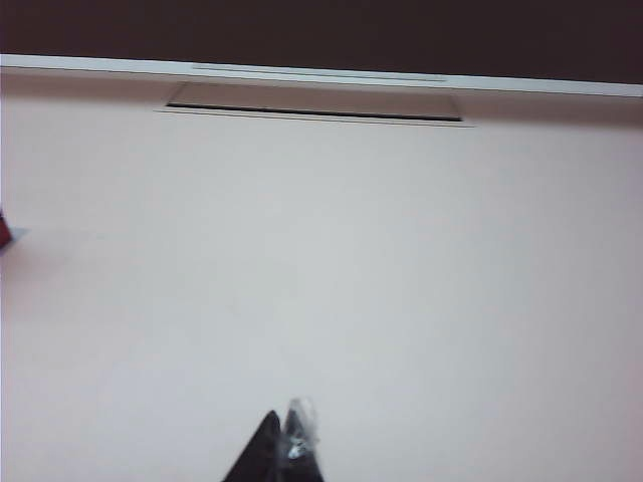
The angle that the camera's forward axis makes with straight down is 54°.
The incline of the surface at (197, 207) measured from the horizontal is 0°.
